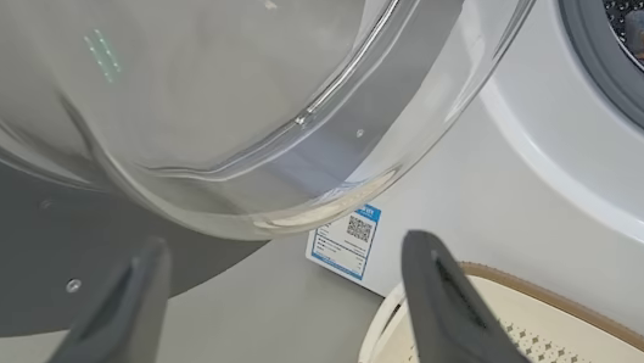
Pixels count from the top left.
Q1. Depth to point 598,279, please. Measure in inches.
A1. ~20.8 in.

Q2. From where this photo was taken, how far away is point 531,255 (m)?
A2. ~0.548 m.

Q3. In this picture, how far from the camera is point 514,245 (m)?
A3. ~0.552 m.

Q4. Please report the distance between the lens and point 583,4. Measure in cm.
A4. ~43.1 cm.

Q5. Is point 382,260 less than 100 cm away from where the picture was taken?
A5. Yes.

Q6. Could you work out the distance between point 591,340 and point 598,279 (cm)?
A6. ~5.9 cm.

